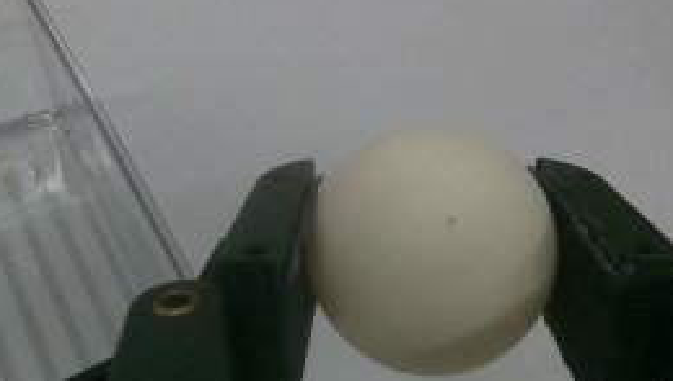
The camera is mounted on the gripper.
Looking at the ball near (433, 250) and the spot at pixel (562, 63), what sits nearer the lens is the ball near (433, 250).
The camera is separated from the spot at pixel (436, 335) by 79 millimetres.
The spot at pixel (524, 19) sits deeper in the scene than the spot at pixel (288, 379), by 251 millimetres.
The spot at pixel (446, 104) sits 280 millimetres from the camera.
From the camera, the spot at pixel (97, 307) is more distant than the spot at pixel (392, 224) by 128 millimetres.
